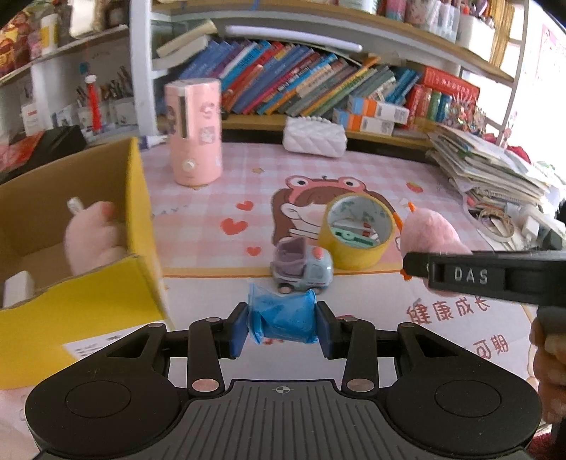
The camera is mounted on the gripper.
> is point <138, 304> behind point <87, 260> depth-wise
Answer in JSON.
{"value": false}
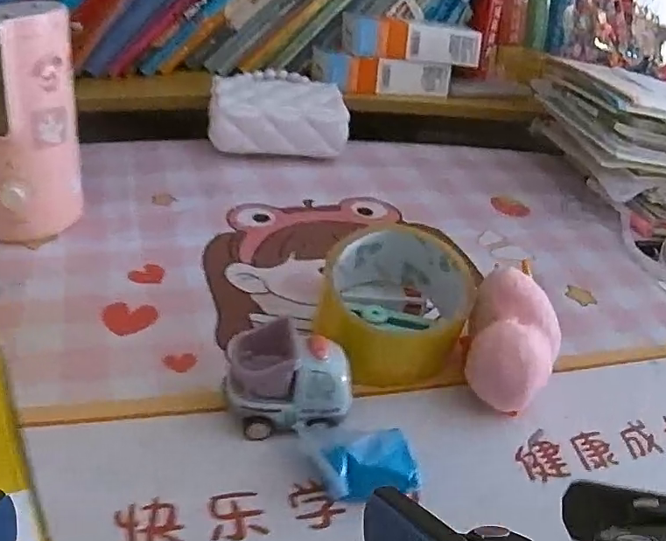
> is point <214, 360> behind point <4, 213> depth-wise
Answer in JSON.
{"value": false}
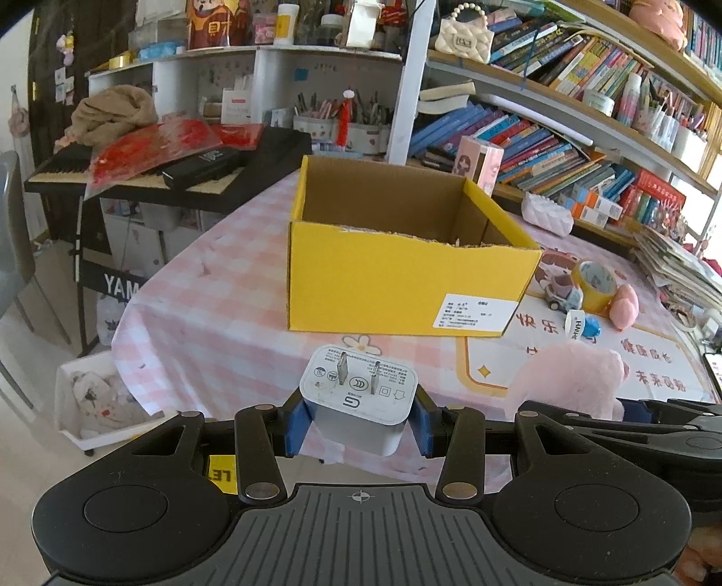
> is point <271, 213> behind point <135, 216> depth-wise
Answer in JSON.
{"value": false}
